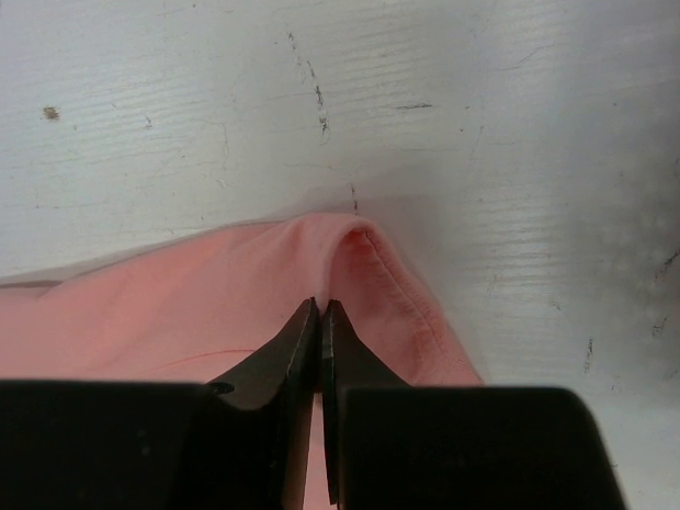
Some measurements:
what depth is the hem @ <403, 279> at
A. 9 centimeters
B. 29 centimeters
C. 16 centimeters
=> C.
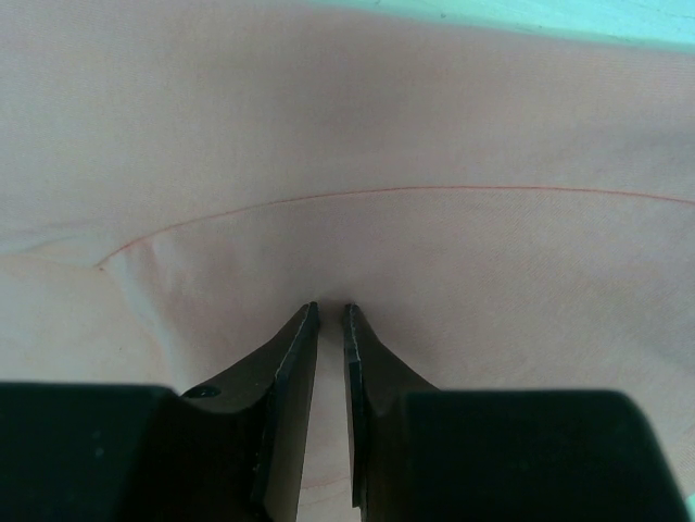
what depth is the salmon cloth @ <348, 163> at
A. 13 centimeters
B. 25 centimeters
C. 7 centimeters
=> A.
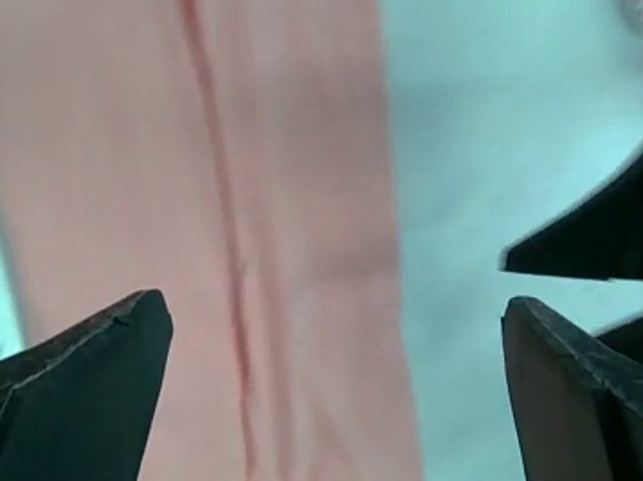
what depth is the cloth @ <193, 117> at
A. 11 centimeters
B. 19 centimeters
C. 6 centimeters
D. 33 centimeters
=> D.
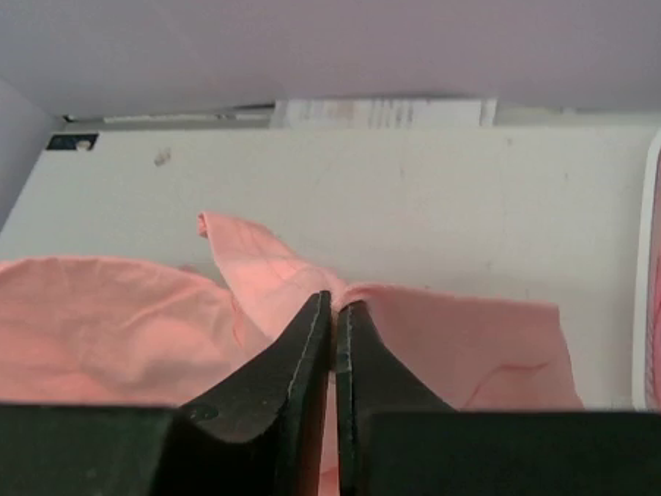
what depth is the spot at pixel <616, 325> at
A. 54 centimeters
B. 166 centimeters
C. 291 centimeters
D. 94 centimeters
=> A.
